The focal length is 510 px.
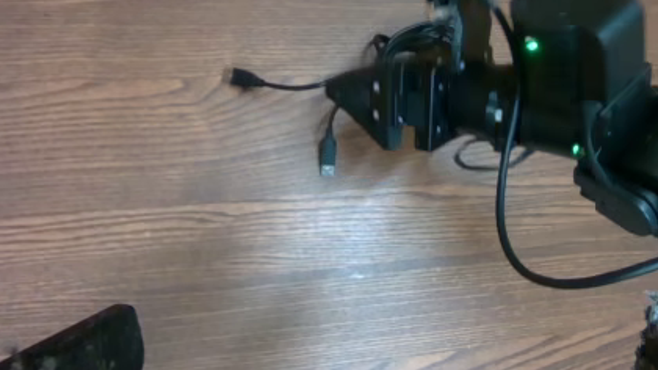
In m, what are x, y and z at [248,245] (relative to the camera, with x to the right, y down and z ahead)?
(-0.073, 0.056, 0.494)

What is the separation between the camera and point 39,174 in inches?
19.31

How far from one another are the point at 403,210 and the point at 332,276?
9.4 centimetres

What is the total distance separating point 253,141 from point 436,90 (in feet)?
0.719

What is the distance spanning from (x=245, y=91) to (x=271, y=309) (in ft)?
0.693

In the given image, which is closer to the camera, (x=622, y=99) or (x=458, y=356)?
(x=622, y=99)

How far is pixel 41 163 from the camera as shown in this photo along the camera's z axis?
1.614ft

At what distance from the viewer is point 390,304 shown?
496 millimetres

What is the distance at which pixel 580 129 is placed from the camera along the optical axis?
286 mm

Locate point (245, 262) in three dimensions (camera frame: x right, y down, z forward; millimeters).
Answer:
(-76, 71, 492)

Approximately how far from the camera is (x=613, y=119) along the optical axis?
275mm

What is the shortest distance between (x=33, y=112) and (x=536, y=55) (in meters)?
0.444

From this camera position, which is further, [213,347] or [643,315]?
[643,315]

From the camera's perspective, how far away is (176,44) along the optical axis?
20.35 inches

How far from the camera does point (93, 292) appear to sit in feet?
1.573

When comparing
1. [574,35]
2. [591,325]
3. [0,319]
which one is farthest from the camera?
[591,325]

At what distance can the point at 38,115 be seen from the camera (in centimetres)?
49.8
